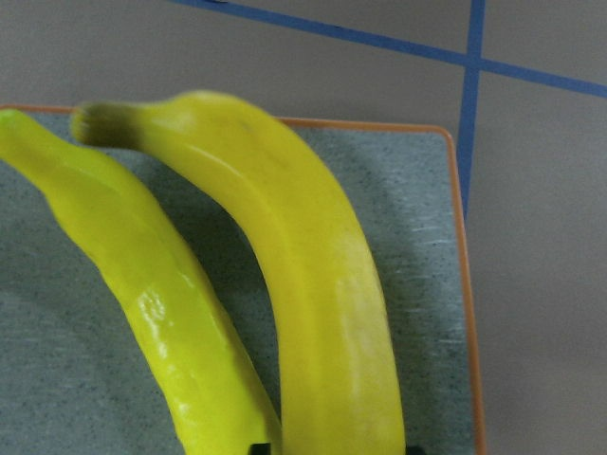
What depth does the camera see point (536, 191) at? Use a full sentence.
The camera depth at point (536, 191) is 26.9 centimetres.
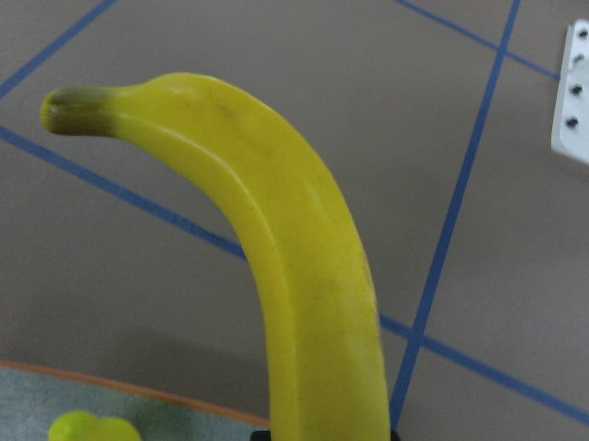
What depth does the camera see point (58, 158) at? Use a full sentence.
The camera depth at point (58, 158) is 34.2 centimetres.
